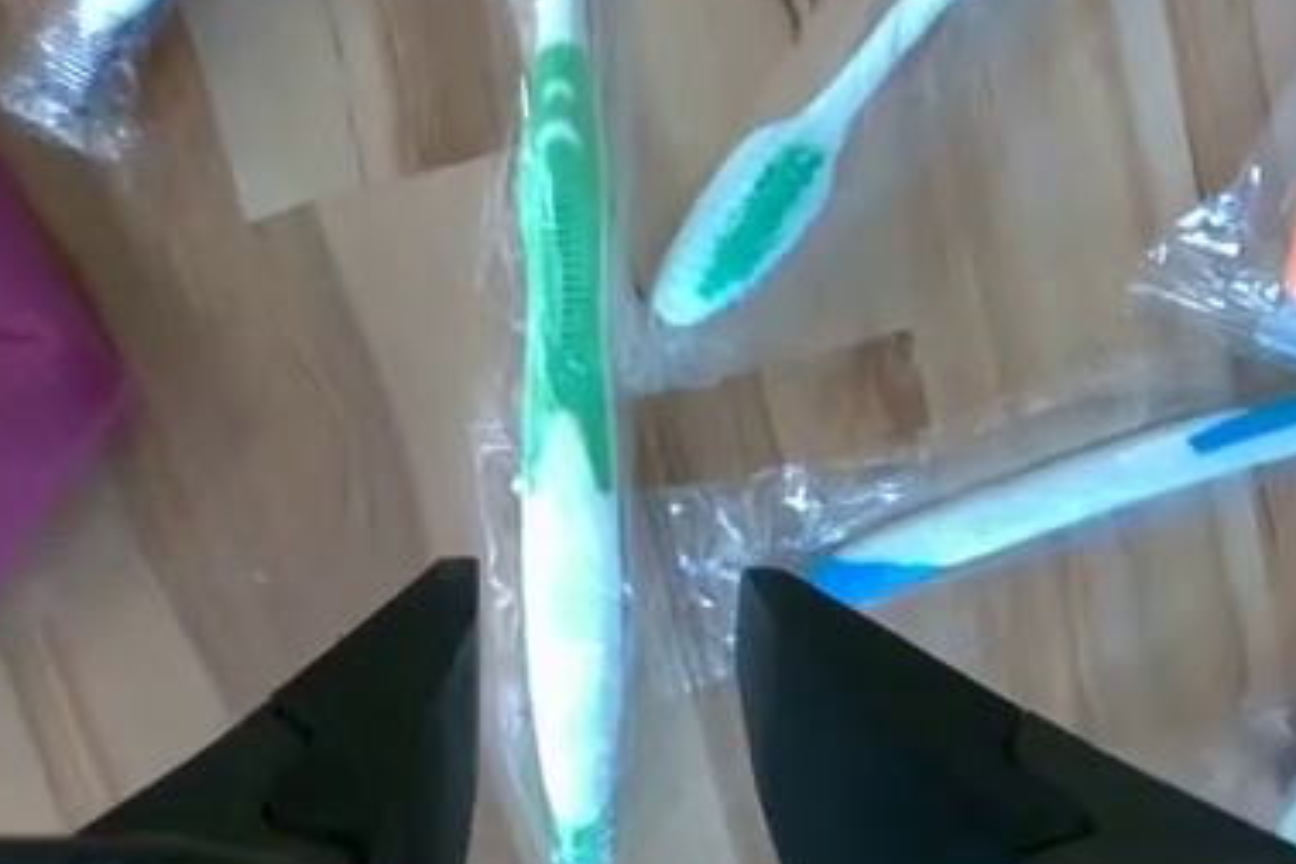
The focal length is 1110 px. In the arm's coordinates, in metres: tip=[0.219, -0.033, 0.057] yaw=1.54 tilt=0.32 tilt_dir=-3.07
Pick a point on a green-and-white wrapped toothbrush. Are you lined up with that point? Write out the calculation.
Green-and-white wrapped toothbrush: pixel (560, 437)
Where the gripper would land: (597, 562)
Offset right in the picture ~ -0.006 m
Offset up in the picture ~ 0.018 m
Picture right, in the arm's axes = (cos(yaw), sin(yaw)) = (cos(1.54), sin(1.54)) = (0.031, 1.000)
Picture up, in the arm's axes = (-sin(yaw), cos(yaw)) = (-1.000, 0.031)
Move = offset right * picture right + offset up * picture up = -0.006 * (0.031, 1.000) + 0.018 * (-1.000, 0.031) = (-0.018, -0.005) m
Goal = tip + move = (0.219, -0.033) + (-0.018, -0.005) = (0.201, -0.038) m
Distance to move = sqrt((-0.018)**2 + (-0.005)**2) = 0.019 m
Lined up (within 0.02 m)? 0.019 < 0.02, so yes
